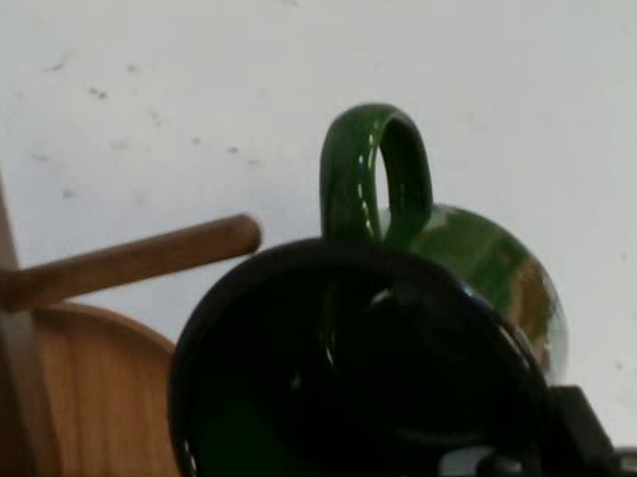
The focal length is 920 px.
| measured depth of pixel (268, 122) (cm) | 46.8 |
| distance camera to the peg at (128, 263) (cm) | 20.8 |
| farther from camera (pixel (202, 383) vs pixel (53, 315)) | pixel (53, 315) |
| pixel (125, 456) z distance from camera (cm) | 33.7 |
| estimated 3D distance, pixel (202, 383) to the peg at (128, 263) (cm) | 3.2 |
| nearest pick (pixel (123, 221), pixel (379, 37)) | pixel (123, 221) |
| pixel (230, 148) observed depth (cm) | 45.3 |
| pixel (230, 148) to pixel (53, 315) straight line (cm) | 13.0 |
